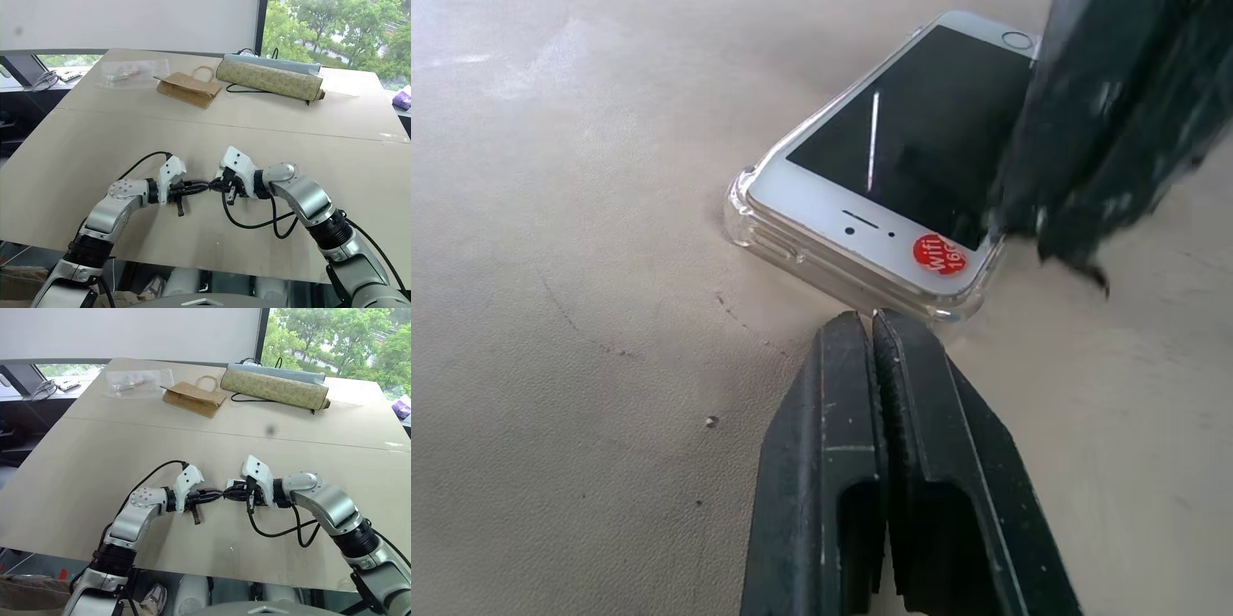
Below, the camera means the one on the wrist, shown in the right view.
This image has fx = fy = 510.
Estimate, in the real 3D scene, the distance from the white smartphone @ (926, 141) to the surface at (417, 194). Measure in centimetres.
approximately 12.2 cm
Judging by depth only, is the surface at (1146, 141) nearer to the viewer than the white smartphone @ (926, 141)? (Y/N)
Y
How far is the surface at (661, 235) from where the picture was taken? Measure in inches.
approximately 4.6 in
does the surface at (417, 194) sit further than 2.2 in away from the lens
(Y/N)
Y
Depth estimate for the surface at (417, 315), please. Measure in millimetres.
approximately 97 mm
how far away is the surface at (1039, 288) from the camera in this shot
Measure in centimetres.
approximately 12.1 cm
